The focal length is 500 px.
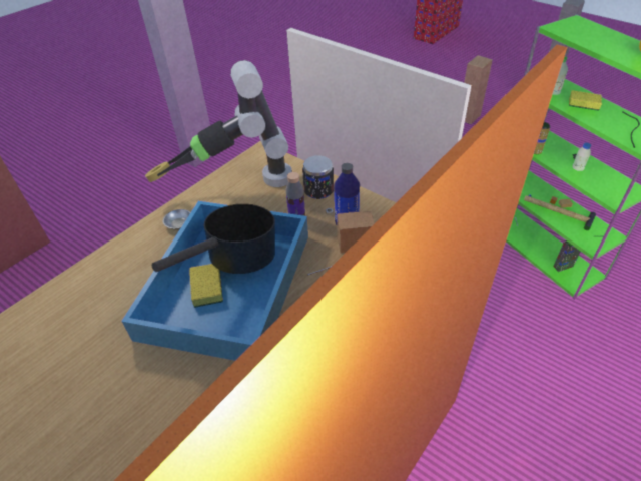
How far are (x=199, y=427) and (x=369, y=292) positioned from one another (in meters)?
0.268

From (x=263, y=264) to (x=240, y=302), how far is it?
107 millimetres

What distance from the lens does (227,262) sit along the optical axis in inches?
47.64

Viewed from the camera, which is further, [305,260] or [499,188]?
[305,260]

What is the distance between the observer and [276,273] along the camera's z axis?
127.1 centimetres

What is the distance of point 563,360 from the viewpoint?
6.534 feet

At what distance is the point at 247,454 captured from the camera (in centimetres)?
53.8

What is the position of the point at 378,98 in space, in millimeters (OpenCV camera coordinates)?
(174, -427, 1510)

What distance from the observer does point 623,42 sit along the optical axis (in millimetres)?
1737

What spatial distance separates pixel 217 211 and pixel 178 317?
277mm

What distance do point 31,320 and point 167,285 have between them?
30.8cm

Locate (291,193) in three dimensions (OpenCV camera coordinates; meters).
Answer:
(-0.074, -0.122, 1.325)

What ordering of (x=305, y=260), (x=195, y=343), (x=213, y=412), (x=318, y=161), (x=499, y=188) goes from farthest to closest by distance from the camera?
(x=318, y=161)
(x=305, y=260)
(x=195, y=343)
(x=499, y=188)
(x=213, y=412)

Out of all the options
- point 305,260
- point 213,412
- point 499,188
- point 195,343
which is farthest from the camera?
point 305,260

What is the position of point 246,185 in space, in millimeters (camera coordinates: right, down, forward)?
(-220, -164, 1528)

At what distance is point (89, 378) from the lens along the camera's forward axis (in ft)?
3.564

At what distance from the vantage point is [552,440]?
1.766 m

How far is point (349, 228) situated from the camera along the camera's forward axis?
125.7 centimetres

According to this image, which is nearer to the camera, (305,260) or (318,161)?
(305,260)

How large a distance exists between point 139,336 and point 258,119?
2.013 feet

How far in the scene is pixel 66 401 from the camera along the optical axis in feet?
3.449

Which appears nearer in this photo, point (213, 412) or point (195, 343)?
point (213, 412)

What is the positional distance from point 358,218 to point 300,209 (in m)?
0.174
